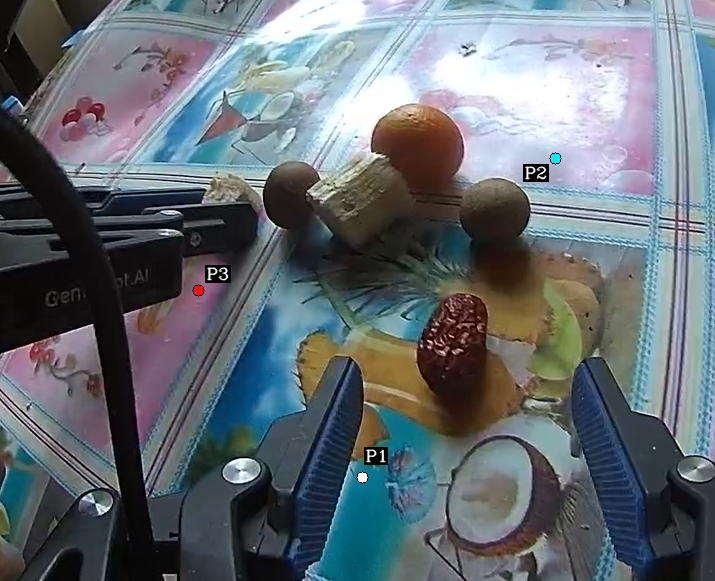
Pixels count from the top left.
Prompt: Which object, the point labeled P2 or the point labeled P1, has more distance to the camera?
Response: the point labeled P2

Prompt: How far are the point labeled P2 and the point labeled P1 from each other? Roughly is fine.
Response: roughly 5 inches

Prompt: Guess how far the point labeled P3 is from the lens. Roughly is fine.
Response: roughly 8 inches

